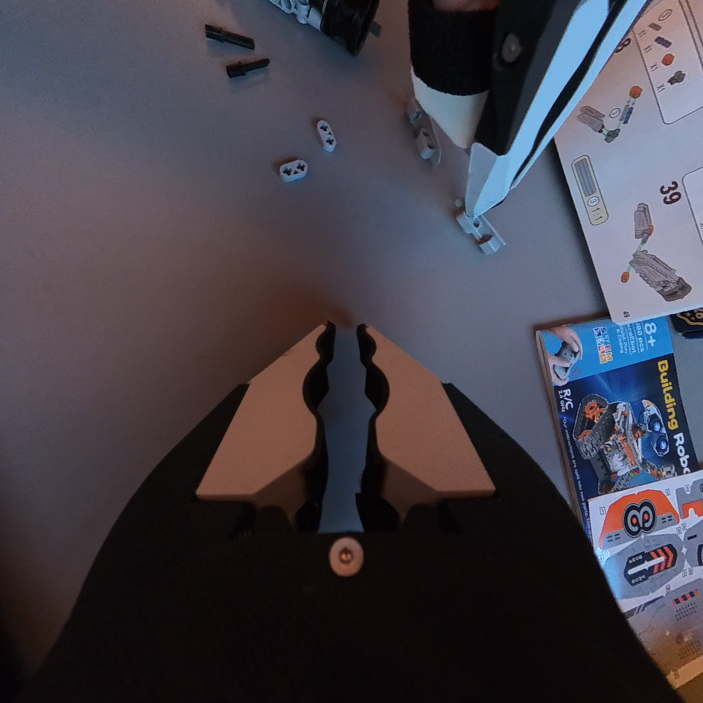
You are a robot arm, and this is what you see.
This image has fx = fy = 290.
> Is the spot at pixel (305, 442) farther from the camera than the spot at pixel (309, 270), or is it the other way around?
the spot at pixel (309, 270)
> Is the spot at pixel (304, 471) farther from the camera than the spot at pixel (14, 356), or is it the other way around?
the spot at pixel (14, 356)
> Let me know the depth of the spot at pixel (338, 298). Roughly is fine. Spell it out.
six inches
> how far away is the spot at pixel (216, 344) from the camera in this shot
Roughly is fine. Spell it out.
five inches
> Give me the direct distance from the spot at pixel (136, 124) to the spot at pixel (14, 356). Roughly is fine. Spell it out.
five inches
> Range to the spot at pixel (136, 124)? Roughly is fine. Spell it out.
five inches
